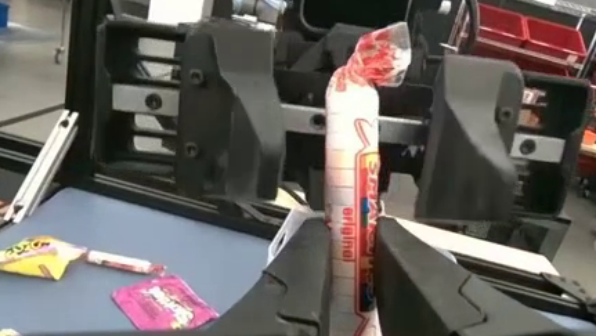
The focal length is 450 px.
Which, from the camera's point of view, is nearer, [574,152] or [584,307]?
[574,152]

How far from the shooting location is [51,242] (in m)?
0.460

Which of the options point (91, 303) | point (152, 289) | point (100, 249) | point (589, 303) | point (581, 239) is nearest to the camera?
point (91, 303)

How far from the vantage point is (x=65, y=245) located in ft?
1.509

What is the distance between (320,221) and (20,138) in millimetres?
714

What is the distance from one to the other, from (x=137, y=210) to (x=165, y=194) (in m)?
0.044

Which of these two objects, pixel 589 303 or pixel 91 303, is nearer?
pixel 91 303

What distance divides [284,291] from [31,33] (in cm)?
455.1

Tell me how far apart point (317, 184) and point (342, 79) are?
7.9 centimetres

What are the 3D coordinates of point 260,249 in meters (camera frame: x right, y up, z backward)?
(-0.047, -0.103, -0.573)

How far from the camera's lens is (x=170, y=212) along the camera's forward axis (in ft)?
1.982

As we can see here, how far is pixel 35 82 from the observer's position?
11.564 feet

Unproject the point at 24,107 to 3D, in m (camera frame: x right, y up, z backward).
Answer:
(-1.836, 0.409, -3.038)

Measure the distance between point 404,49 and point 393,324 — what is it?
0.197ft

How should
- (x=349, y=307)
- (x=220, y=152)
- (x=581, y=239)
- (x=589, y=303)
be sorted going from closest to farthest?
1. (x=349, y=307)
2. (x=220, y=152)
3. (x=589, y=303)
4. (x=581, y=239)

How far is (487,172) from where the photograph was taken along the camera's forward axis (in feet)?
0.332

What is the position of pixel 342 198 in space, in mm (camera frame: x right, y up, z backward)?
(10, -7, -100)

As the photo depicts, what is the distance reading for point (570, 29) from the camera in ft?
12.248

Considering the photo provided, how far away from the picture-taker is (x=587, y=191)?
4.106 meters

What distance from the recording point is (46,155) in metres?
0.552

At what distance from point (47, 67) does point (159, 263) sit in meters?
4.171

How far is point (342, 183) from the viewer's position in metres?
0.100

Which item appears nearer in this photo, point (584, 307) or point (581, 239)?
point (584, 307)
